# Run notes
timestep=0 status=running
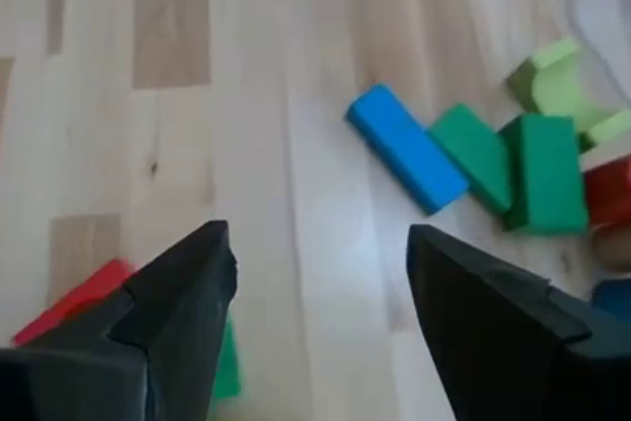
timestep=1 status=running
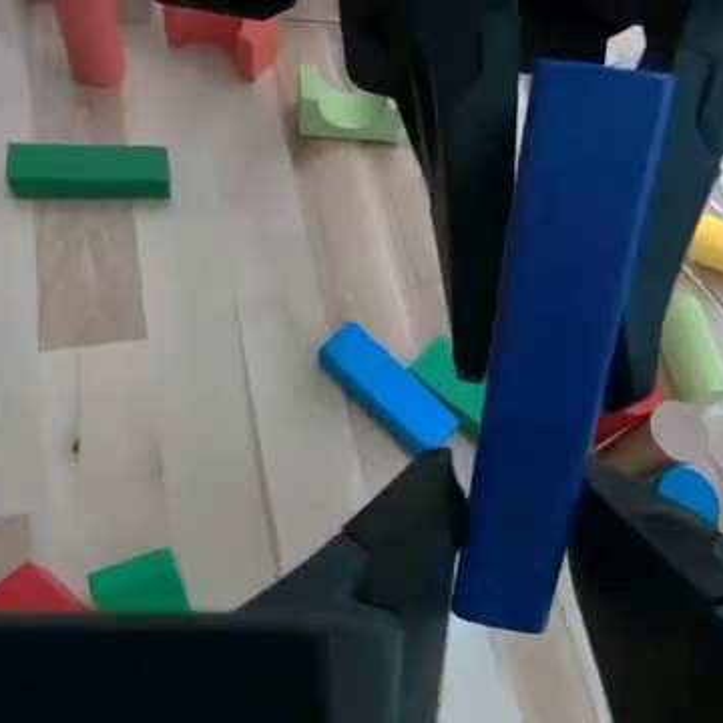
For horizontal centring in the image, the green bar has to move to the right.
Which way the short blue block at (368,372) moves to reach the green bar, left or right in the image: left.
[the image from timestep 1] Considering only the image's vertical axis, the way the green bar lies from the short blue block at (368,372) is up.
